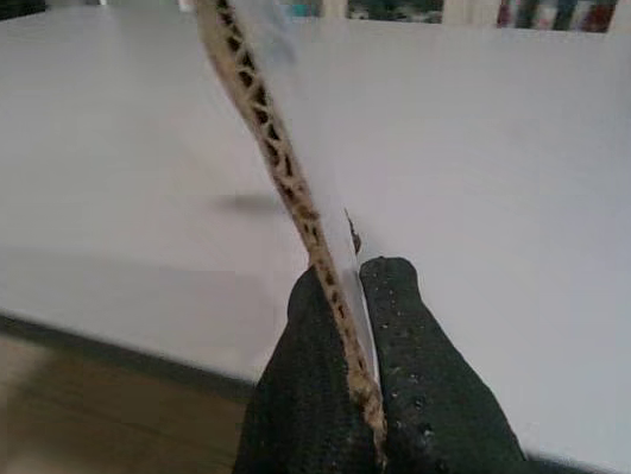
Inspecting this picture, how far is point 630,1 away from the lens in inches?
40.16

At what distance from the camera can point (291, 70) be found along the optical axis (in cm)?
6.6

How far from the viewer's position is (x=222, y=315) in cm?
19.5

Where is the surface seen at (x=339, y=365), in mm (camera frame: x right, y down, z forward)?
(3, 17, 65)

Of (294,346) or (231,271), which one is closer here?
(294,346)

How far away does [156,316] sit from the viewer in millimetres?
194

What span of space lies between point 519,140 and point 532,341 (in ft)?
0.66

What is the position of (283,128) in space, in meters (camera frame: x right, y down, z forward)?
(-0.004, -0.014, 0.062)

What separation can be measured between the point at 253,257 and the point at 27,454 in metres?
0.89

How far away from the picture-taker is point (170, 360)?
0.587ft

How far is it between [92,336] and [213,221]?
0.278 feet

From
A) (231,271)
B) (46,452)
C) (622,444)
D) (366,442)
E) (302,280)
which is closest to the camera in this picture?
(366,442)

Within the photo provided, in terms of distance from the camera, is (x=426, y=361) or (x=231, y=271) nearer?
(x=426, y=361)

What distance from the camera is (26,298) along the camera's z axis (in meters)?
0.21

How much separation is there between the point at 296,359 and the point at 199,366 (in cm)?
12.0

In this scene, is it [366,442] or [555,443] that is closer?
[366,442]

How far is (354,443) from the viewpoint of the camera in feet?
0.19

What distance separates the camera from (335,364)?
0.07 meters

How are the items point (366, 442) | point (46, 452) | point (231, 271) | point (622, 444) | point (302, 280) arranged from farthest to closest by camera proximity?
point (46, 452)
point (231, 271)
point (622, 444)
point (302, 280)
point (366, 442)

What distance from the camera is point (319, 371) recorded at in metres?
0.07

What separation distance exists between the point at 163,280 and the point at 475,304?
134 mm

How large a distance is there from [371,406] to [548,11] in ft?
4.19

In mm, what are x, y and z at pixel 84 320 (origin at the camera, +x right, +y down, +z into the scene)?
(-94, 34, 195)
